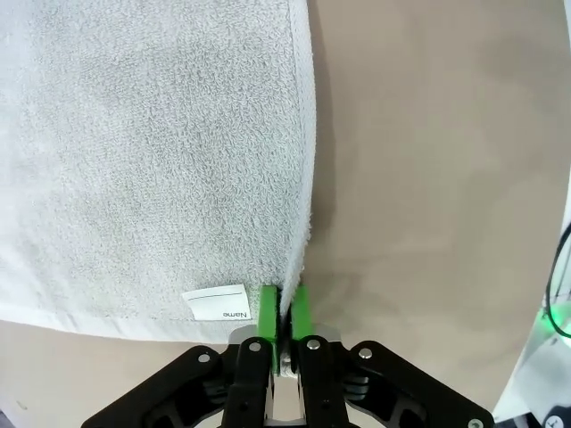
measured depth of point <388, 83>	0.119 m
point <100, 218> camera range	0.148 m
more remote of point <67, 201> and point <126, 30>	point <67, 201>
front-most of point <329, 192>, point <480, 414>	point <480, 414>
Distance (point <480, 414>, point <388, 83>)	0.122 m
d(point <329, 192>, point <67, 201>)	0.135 m
